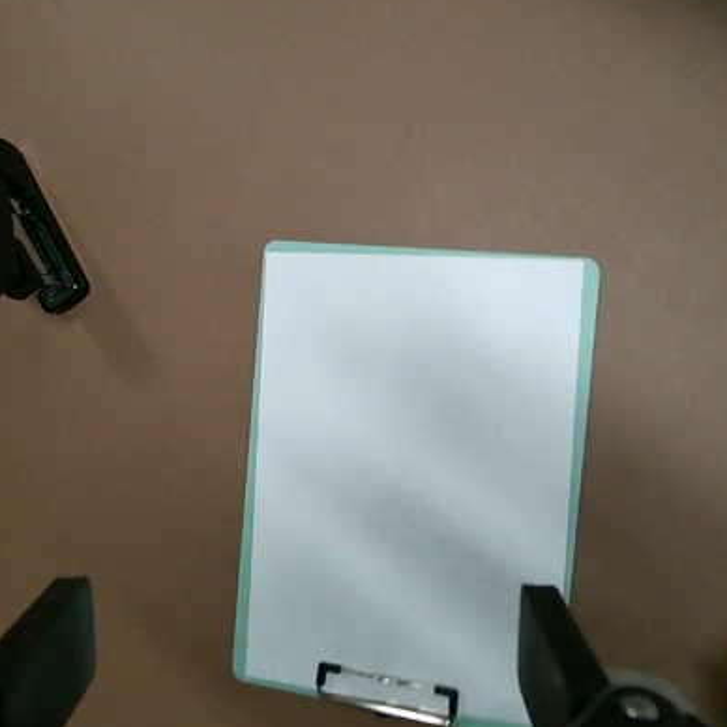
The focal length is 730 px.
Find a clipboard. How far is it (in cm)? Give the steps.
Position in the image: (420, 390)
Edges: (395, 715), (433, 250)
Apparent size = √((433 − 395)² + (715 − 250)²) = 467 px
Actual size ≈ 30.6 cm
Distance from the camera = focal length × actual size / apparent size = 730 × 30.6 / 467 = 47.8 cm
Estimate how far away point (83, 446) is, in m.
0.543
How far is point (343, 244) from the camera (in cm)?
48.9
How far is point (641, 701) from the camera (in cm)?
10.4
